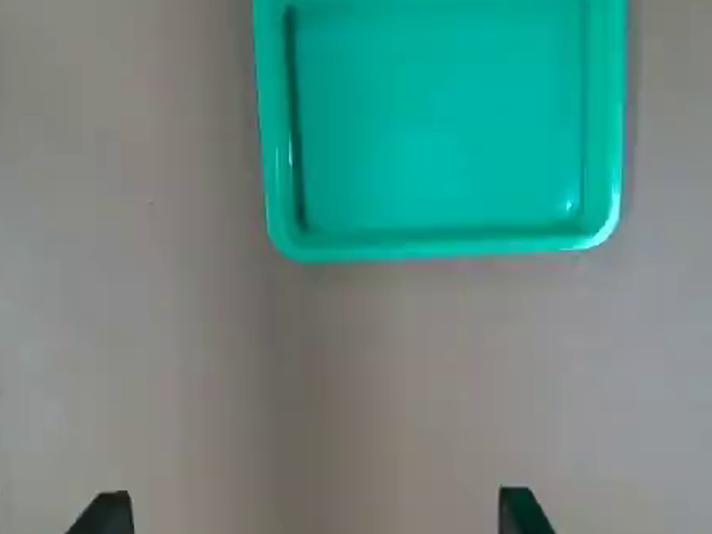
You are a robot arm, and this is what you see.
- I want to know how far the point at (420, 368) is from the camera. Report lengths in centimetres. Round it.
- Approximately 64 cm
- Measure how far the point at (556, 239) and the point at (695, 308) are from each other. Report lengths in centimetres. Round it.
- Approximately 17 cm
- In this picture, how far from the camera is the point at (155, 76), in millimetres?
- Approximately 589 mm
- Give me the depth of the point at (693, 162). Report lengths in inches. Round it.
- Approximately 24 in
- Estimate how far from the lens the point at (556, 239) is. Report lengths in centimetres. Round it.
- Approximately 59 cm
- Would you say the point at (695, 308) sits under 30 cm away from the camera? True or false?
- False
